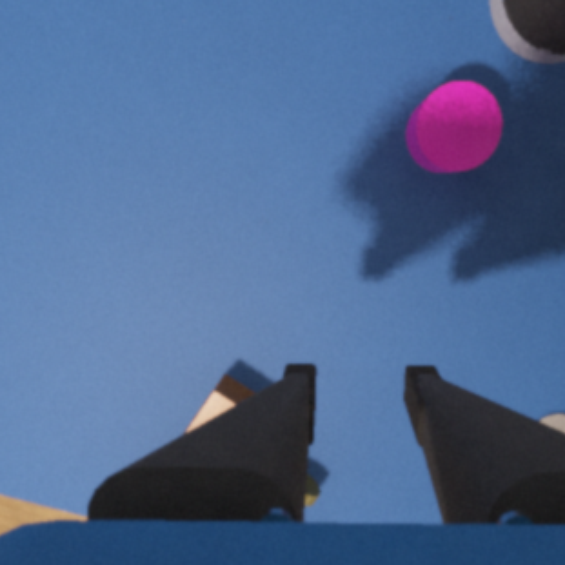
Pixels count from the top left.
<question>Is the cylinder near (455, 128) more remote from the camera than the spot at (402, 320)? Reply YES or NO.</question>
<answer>NO</answer>
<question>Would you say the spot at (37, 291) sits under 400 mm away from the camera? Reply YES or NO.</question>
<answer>YES</answer>
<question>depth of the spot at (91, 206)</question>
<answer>243 mm</answer>
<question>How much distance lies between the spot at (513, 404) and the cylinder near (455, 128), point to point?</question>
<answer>125 mm</answer>
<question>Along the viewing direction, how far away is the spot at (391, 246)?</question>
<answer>235 mm</answer>
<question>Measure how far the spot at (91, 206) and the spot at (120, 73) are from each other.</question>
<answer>53 mm</answer>
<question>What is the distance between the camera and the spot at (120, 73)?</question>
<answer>233 mm</answer>
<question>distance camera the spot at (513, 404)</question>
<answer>241 mm</answer>
